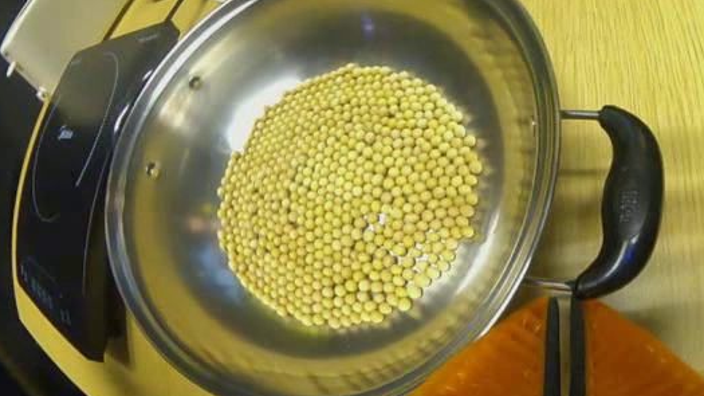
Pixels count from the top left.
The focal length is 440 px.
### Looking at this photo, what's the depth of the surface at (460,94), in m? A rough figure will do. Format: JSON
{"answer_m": 0.21}

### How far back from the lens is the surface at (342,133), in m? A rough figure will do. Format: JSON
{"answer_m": 0.25}

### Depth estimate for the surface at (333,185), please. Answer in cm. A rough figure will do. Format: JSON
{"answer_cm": 24}

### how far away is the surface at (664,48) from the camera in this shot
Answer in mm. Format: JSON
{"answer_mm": 185}

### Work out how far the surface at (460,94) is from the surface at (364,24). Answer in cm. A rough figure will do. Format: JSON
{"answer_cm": 9}

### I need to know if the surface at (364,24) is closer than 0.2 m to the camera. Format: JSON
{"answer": false}

